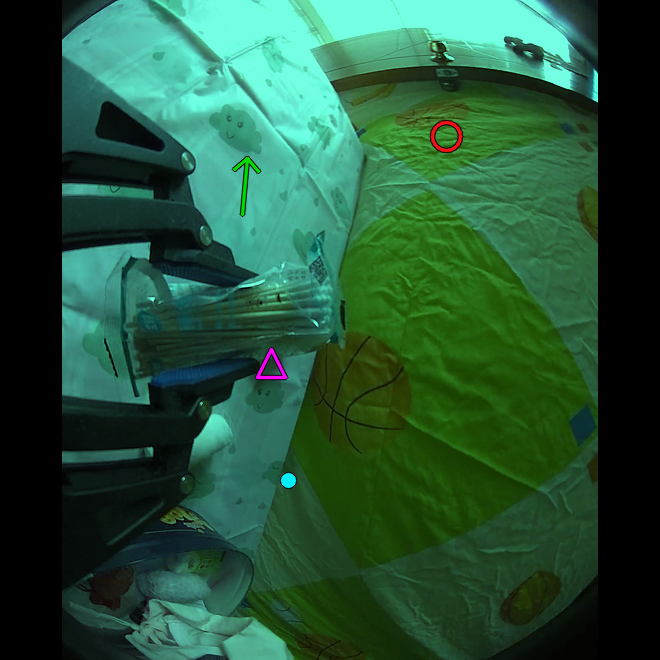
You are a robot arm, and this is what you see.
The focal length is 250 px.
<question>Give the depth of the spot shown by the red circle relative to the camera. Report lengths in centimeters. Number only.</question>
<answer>31.8</answer>
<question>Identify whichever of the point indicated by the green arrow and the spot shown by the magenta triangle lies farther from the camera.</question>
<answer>spot shown by the magenta triangle</answer>
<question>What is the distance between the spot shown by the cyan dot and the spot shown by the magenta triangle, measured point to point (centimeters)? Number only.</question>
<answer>19.3</answer>
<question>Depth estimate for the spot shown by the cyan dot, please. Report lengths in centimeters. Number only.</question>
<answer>32.1</answer>
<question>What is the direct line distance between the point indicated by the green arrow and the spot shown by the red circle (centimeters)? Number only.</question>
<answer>37.1</answer>
